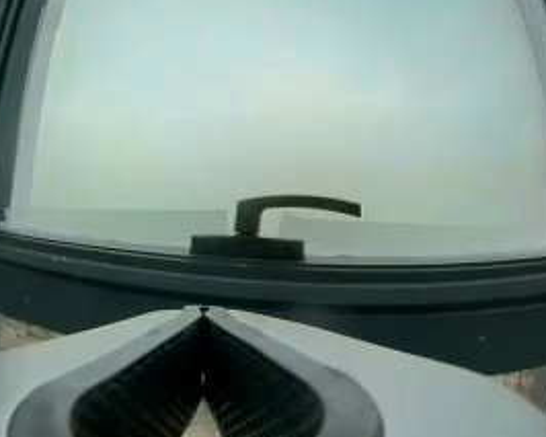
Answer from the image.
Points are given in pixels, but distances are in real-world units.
Pixel 327,288 and pixel 105,165 are 12.2 inches apart.
Pixel 120,302 has a depth from the camera of 11.5 inches.
Of pixel 469,296 and pixel 214,226, the one farther from the camera is pixel 214,226.
Of the pair pixel 105,165 and pixel 304,284, the one farther out is pixel 105,165.
As the crow flies, pixel 469,296 to pixel 214,226 is 10.4 inches.
From the viewpoint of this photo, pixel 464,319 is 10.9 inches away.
